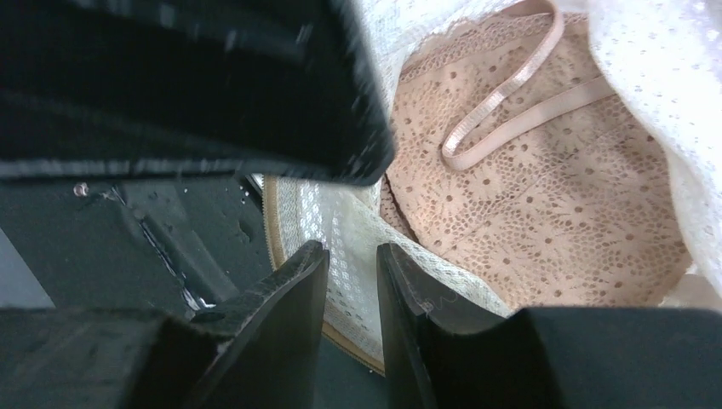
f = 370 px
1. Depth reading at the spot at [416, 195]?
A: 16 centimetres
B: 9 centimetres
A
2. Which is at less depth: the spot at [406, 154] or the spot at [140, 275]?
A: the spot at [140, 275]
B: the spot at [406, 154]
B
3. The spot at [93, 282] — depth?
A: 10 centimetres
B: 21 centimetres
B
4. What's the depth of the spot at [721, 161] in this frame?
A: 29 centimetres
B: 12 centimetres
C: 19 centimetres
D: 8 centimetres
B
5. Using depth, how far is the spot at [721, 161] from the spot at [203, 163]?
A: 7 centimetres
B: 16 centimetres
B
